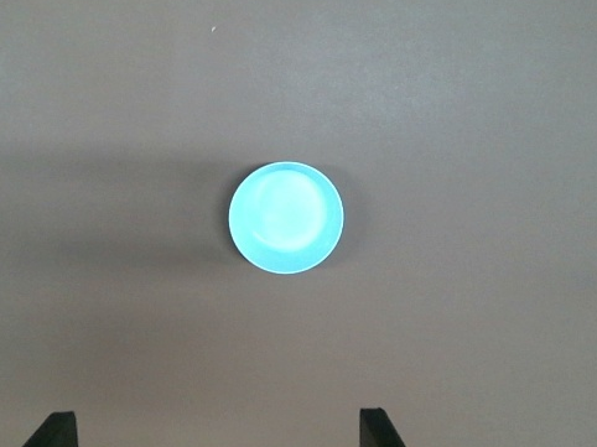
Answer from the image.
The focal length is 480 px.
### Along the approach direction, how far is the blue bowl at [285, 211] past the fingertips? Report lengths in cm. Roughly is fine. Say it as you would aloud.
thirty-eight centimetres

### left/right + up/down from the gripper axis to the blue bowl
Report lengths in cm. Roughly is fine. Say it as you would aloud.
right: five centimetres, up: five centimetres

